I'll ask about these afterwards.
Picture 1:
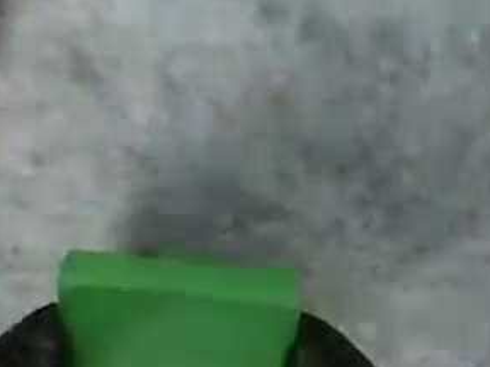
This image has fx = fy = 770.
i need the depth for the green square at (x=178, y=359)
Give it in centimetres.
12.0 centimetres
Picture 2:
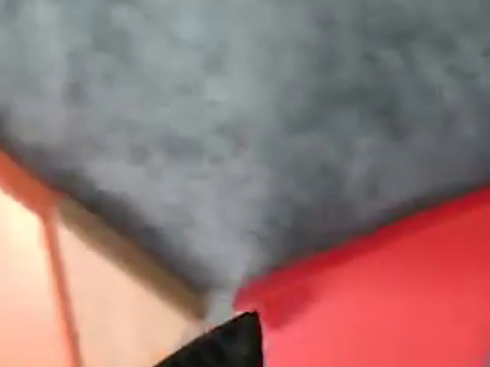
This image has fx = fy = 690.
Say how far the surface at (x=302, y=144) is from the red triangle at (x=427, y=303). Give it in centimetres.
3.8 centimetres
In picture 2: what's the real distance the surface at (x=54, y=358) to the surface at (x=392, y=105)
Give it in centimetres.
8.1 centimetres
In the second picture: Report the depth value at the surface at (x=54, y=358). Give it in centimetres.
13.8 centimetres
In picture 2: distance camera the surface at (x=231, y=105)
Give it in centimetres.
12.2 centimetres
